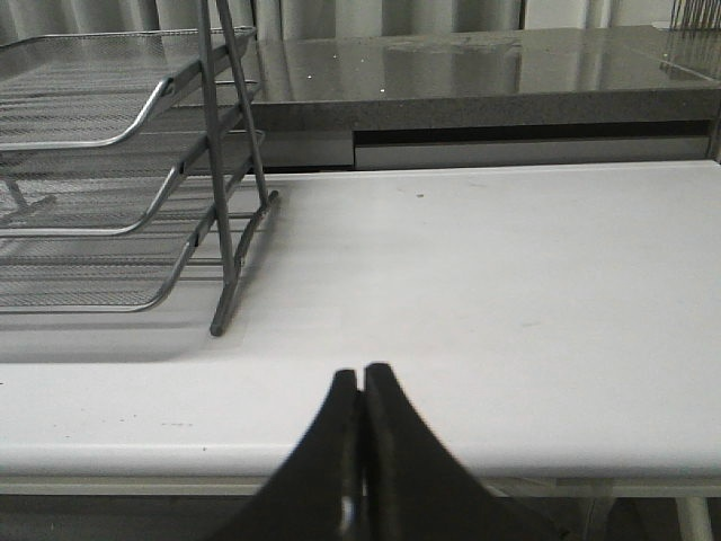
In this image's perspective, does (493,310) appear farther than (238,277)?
No

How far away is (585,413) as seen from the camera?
356 millimetres

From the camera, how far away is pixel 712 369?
0.39 m

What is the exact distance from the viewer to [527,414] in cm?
35.8

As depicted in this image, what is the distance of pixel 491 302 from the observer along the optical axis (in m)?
0.47

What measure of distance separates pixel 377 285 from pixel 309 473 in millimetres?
427

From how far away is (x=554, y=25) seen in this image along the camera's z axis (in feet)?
3.89

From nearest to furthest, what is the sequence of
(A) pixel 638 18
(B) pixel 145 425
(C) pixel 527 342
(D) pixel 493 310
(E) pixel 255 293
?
(B) pixel 145 425 < (C) pixel 527 342 < (D) pixel 493 310 < (E) pixel 255 293 < (A) pixel 638 18

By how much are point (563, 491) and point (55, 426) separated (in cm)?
32.3

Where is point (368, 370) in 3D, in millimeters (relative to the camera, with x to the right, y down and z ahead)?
(2, 22, 110)

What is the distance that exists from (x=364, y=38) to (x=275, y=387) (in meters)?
0.97

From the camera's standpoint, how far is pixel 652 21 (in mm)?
1198

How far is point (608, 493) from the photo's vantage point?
33.6 cm

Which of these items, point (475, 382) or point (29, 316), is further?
point (29, 316)

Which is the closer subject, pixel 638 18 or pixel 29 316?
pixel 29 316

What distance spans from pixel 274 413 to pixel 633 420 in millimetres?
228

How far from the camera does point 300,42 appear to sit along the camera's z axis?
1187 mm

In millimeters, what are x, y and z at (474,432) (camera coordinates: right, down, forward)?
(73, 108, 346)

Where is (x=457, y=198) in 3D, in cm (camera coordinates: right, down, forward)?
(12.0, -6.9, 65.8)

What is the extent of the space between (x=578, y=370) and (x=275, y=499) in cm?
36.6

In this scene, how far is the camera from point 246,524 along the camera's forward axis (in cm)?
6.3

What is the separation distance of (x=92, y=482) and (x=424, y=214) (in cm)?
41.2

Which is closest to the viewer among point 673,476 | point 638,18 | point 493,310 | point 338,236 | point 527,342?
point 673,476
